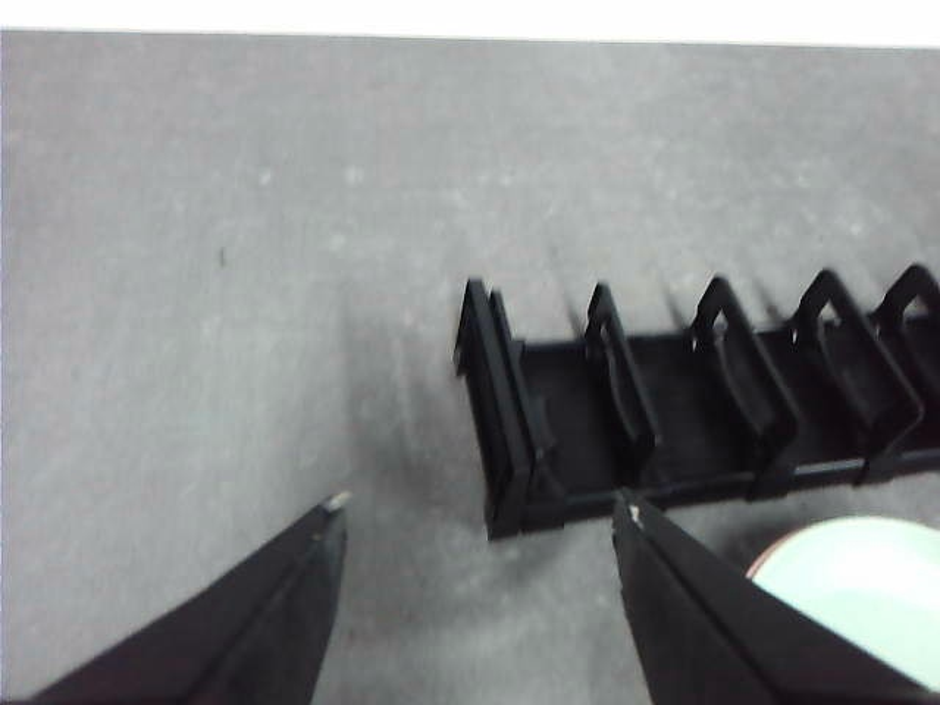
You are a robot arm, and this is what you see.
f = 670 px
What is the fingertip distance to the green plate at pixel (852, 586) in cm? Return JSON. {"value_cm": 32.5}
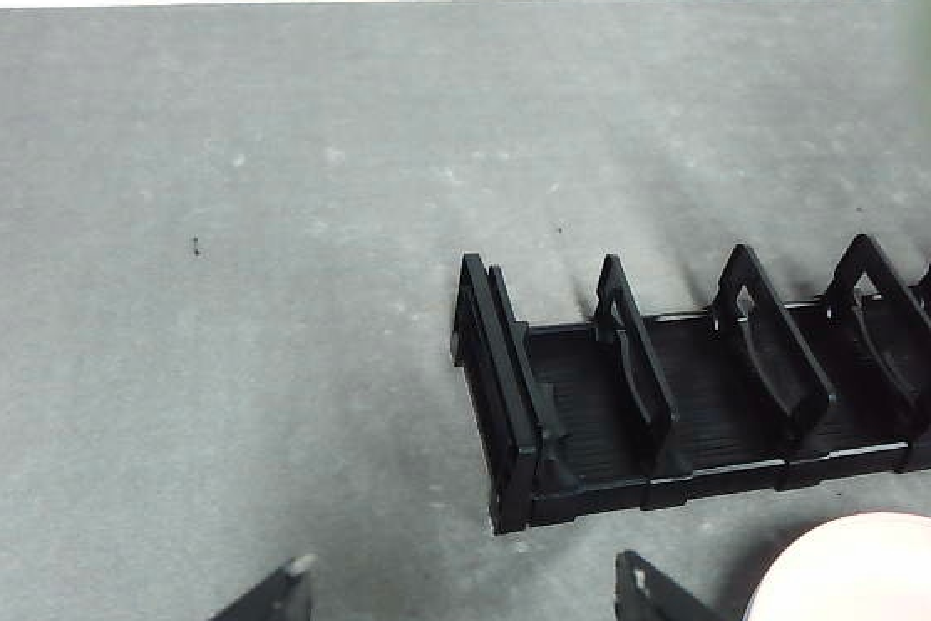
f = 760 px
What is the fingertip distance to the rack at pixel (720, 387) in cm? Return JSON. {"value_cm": 34.7}
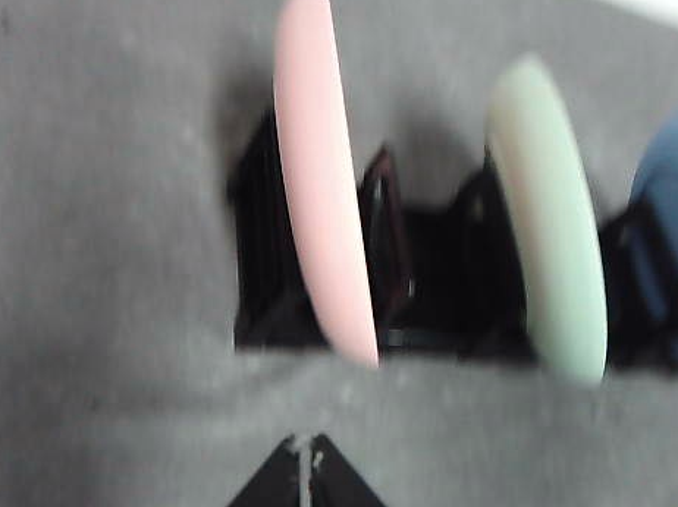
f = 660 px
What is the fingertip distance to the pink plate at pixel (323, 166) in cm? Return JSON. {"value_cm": 16.9}
